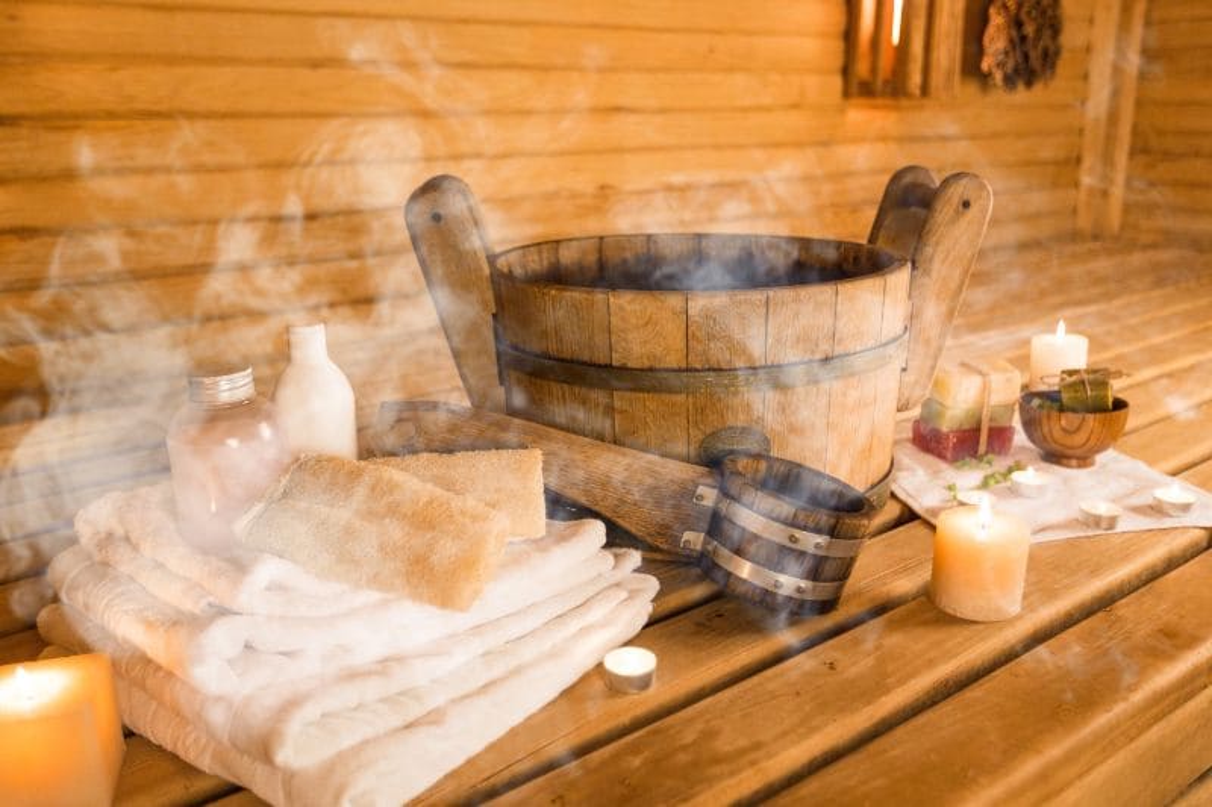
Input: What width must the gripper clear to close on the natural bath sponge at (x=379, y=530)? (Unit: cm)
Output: ~8.2 cm
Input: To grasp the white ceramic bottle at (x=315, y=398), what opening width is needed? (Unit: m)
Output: ~0.060 m
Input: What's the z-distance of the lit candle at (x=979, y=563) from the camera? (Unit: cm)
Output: ~108.6 cm
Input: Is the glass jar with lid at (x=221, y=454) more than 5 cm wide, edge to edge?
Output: yes
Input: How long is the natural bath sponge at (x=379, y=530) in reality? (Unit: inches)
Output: ~6.6 in
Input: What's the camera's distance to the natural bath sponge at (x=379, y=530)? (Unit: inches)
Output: ~37.9 in
